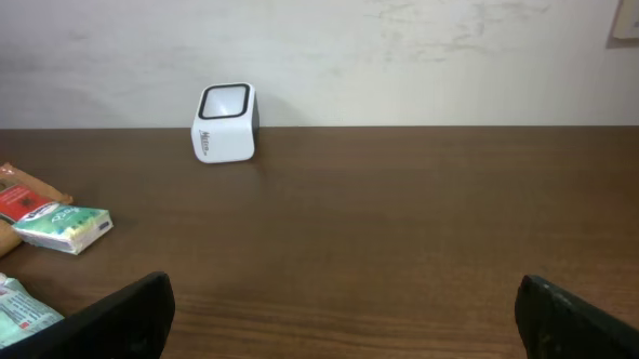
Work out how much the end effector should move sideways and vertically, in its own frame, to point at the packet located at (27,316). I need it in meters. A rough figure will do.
left: 0.25 m / down: 0.15 m
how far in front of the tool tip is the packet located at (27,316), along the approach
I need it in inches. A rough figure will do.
about 5 in
